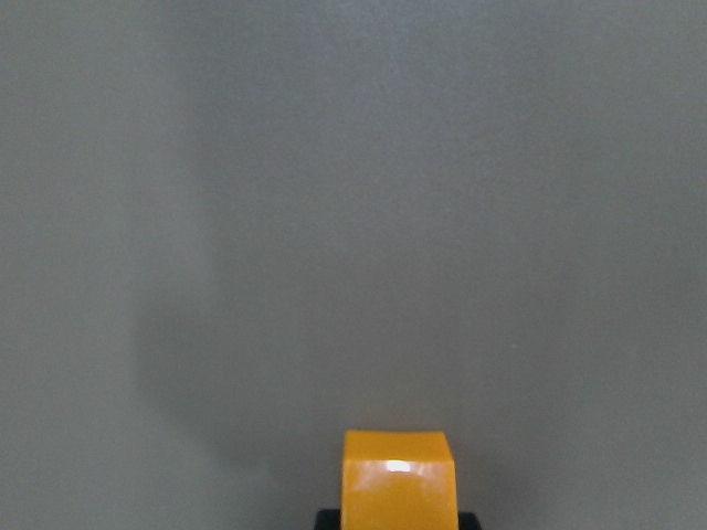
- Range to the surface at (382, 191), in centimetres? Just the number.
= 15.7
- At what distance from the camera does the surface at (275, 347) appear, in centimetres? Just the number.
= 16.2
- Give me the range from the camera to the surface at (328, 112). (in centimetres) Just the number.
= 15.5
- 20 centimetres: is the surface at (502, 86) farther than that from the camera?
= no
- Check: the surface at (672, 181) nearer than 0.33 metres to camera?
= yes
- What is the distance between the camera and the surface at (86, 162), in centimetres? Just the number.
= 15.9
